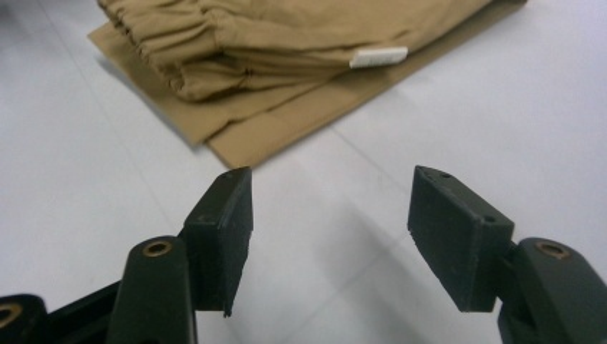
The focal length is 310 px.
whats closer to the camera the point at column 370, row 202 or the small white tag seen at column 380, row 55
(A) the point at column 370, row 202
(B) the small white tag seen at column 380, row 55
A
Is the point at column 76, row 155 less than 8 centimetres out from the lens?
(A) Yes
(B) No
B
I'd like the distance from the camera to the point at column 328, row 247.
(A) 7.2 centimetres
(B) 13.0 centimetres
B
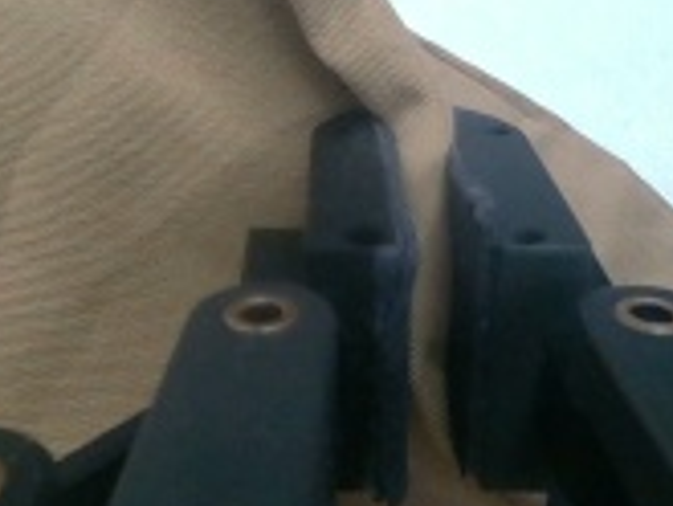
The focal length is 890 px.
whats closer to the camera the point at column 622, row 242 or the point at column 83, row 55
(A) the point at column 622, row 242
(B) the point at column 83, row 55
B
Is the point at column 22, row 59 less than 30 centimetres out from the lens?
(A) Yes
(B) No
A
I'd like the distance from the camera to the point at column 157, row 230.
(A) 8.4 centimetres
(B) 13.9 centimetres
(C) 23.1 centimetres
B
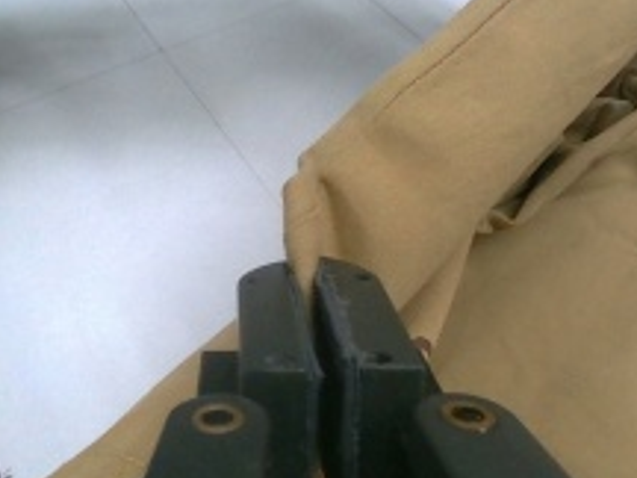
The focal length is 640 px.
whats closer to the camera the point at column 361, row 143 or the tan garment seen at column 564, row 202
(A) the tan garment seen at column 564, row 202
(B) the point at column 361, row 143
B
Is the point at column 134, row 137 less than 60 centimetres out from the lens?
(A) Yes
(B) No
A
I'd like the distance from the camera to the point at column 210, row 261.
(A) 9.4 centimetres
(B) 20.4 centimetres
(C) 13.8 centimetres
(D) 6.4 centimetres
B
